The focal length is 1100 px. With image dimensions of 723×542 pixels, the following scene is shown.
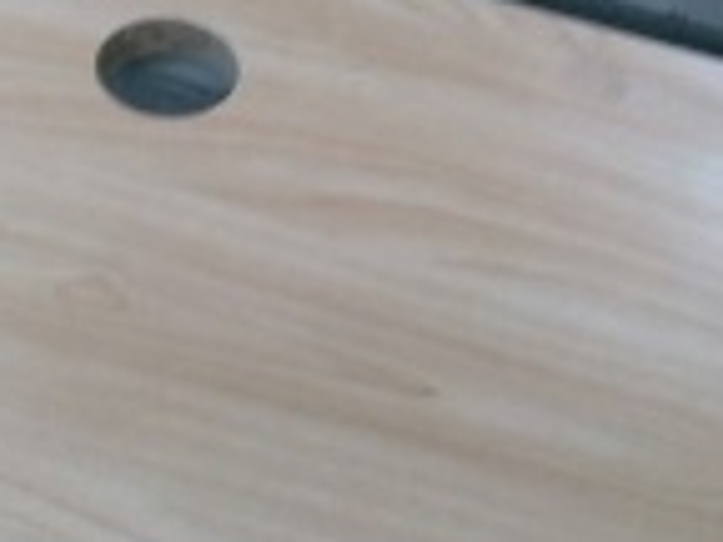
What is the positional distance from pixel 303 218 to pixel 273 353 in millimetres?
52

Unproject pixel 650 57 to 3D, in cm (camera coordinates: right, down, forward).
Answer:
(10.6, -8.0, 42.1)

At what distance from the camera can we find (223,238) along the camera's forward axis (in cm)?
33.1

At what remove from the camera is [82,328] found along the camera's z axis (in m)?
0.30

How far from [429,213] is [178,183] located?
0.08m

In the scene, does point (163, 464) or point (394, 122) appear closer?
point (163, 464)

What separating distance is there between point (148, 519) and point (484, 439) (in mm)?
94

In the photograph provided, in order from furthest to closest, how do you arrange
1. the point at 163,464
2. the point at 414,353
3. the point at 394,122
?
1. the point at 394,122
2. the point at 414,353
3. the point at 163,464

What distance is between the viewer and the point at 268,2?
403 mm

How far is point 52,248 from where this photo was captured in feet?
1.04

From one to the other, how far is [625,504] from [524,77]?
0.17 metres

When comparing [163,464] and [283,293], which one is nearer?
[163,464]

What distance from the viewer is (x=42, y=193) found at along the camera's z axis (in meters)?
0.33

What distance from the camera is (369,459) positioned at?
294 mm

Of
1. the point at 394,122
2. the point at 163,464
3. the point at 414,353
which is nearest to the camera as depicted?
the point at 163,464

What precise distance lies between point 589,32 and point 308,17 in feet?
0.35

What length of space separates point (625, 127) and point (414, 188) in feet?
0.28

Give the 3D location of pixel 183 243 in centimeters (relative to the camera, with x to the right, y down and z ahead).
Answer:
(-5.4, -0.8, 32.7)

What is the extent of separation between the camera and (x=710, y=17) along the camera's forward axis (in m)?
1.49

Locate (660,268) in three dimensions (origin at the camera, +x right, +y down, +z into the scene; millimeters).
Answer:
(92, -1, 356)

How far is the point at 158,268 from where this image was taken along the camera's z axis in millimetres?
319

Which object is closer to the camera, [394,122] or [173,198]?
[173,198]

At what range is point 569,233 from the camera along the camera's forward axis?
0.36 metres
